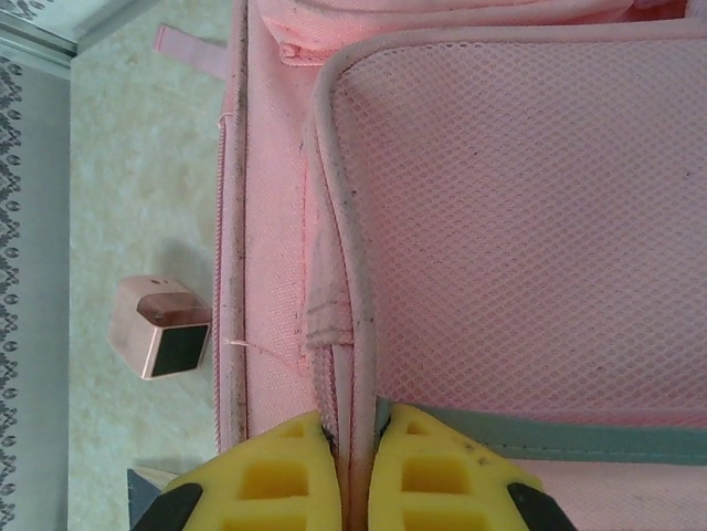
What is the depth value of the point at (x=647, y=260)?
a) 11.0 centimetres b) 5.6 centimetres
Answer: a
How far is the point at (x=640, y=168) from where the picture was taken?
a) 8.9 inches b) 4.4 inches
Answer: b
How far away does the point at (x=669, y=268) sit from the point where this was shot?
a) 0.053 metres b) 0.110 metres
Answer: b
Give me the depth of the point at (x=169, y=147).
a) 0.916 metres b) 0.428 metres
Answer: b
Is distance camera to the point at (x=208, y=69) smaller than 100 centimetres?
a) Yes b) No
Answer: a
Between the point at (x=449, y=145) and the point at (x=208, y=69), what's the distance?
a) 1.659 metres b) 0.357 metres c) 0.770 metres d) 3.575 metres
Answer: b
